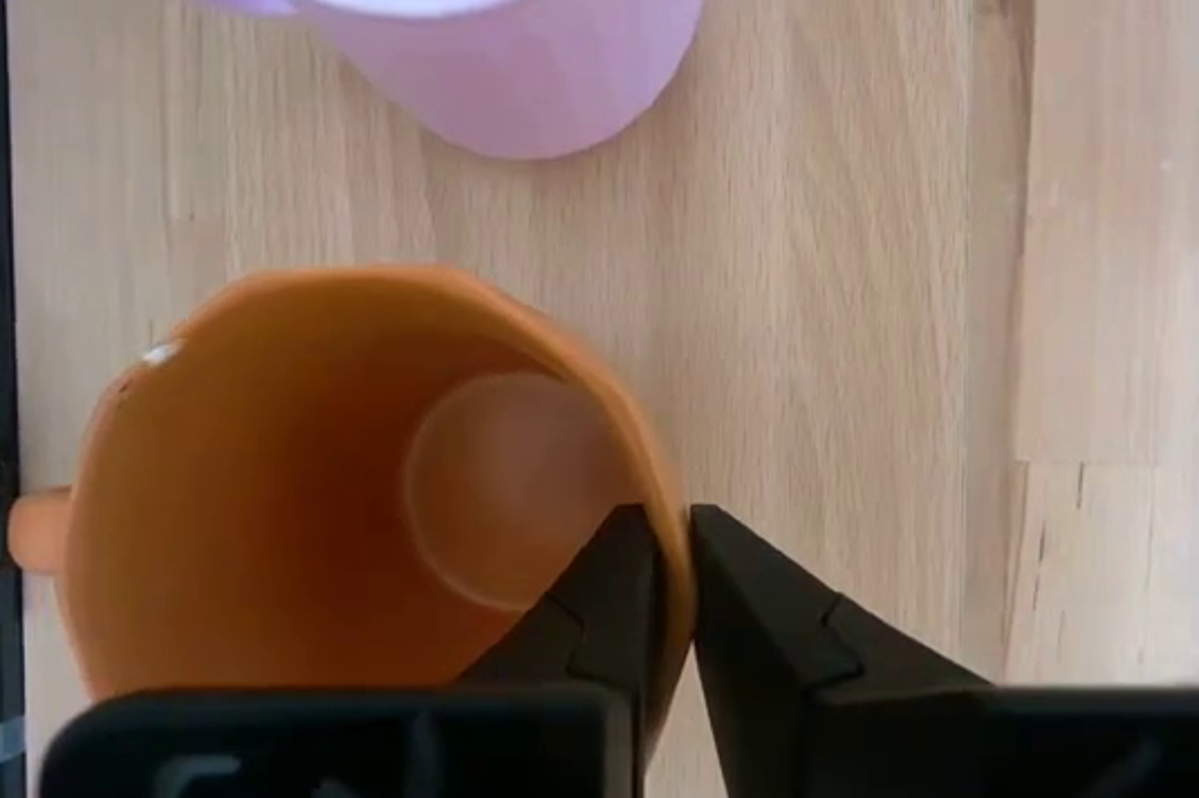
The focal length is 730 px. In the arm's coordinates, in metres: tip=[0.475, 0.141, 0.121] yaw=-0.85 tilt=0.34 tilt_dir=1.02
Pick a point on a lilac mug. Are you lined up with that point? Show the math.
Lilac mug: at (523, 77)
Going straight down, the gripper lands at: (684, 471)
Offset right in the image ≈ -0.032 m
Offset up in the image ≈ 0.083 m
Image right, in the arm's axes = (cos(yaw), sin(yaw)) = (cos(-0.85), sin(-0.85)) = (0.660, -0.751)
Image up, in the arm's axes = (-sin(yaw), cos(yaw)) = (0.751, 0.660)
Move = offset right * image right + offset up * image up = -0.032 * (0.660, -0.751) + 0.083 * (0.751, 0.660) = (0.041, 0.079) m
Goal = tip + move = (0.475, 0.141) + (0.041, 0.079) = (0.516, 0.220) m
Length of the move = sqrt(0.041^2 + 0.079^2) = 0.089 m
Lined up (within 0.02 m)? 0.089 >= 0.02, so no
